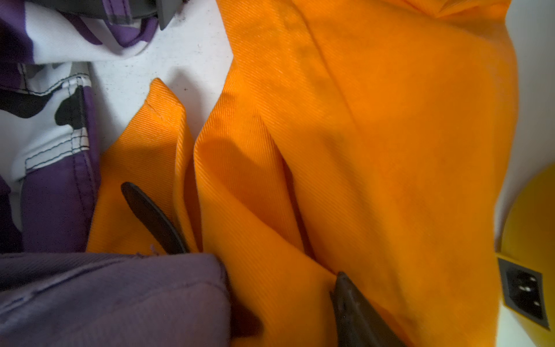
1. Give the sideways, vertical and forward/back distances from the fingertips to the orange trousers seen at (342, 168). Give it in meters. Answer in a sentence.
The TCP reaches the orange trousers seen at (342, 168) after a tool-frame translation of 0.03 m right, 0.05 m up and 0.02 m forward.
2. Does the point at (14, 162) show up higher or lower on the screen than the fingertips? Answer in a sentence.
In the photo, the point at (14, 162) appears higher than the fingertips.
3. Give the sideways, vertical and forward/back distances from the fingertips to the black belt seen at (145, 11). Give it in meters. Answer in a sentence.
The TCP reaches the black belt seen at (145, 11) after a tool-frame translation of 0.08 m left, 0.12 m up and 0.09 m forward.
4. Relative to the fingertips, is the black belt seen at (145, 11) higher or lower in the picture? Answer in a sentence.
In the picture, the black belt seen at (145, 11) appears higher than the fingertips.
